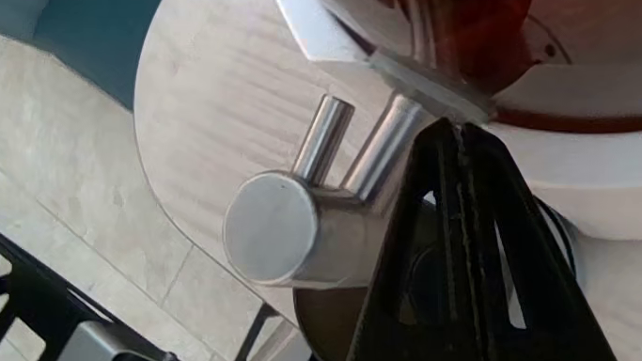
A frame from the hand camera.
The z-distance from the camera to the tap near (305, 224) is 0.131 metres.
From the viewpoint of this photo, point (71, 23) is 1.079 metres away.
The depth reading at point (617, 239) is 0.322 metres.
